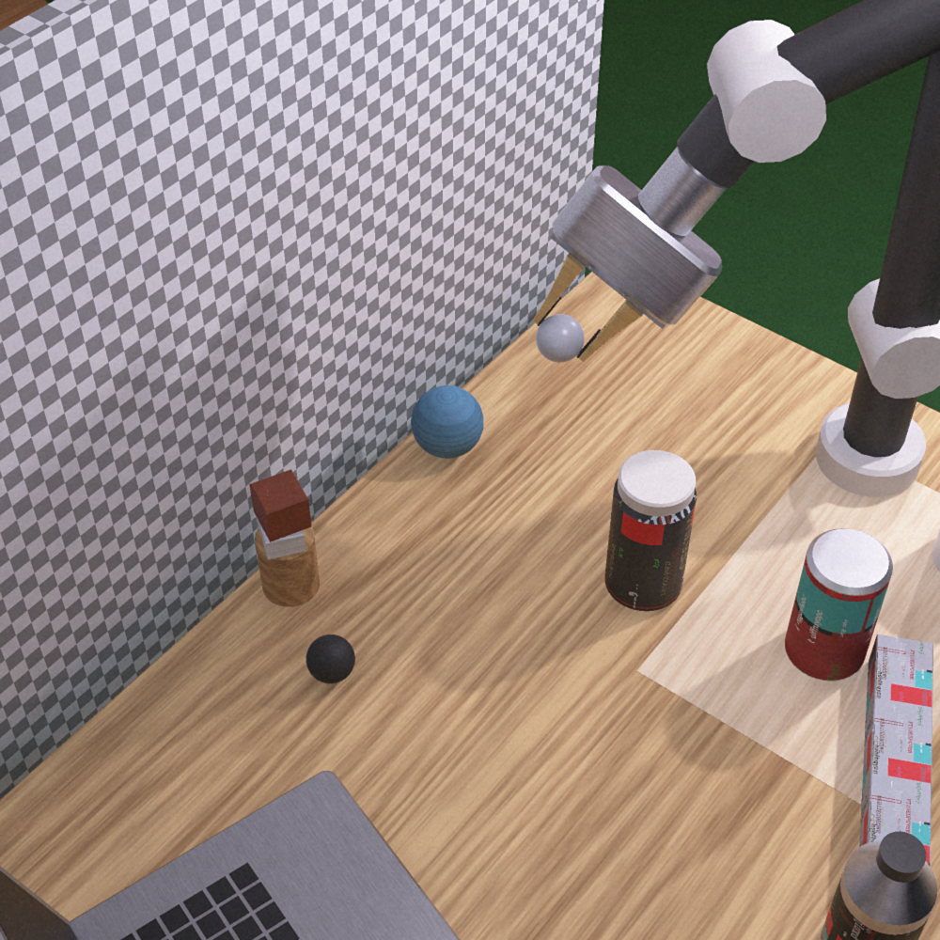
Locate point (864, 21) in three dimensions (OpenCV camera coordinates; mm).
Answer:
(275, -313, 1089)

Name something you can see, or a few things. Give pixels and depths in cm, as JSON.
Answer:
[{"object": "cylinder", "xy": [289, 573], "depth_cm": 128.9}]

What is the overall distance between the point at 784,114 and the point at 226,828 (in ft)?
2.186

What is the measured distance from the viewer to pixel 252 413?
4.272 feet

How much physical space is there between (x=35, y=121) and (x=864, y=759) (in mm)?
768

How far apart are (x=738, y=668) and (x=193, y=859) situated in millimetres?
461

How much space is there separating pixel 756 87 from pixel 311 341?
1.425 ft

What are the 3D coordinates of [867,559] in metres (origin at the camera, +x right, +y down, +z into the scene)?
(0.306, 0.069, 1.200)

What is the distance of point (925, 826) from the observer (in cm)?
113.9

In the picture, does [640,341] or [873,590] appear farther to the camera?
[640,341]

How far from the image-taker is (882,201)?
9.878ft

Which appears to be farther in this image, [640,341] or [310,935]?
[640,341]

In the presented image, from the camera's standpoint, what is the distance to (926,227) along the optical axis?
3.938ft

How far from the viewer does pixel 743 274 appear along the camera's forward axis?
2.866 meters

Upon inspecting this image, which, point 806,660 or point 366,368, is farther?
point 366,368

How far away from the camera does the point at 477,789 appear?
1205 millimetres

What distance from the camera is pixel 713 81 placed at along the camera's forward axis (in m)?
1.156

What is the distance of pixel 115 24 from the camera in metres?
0.974
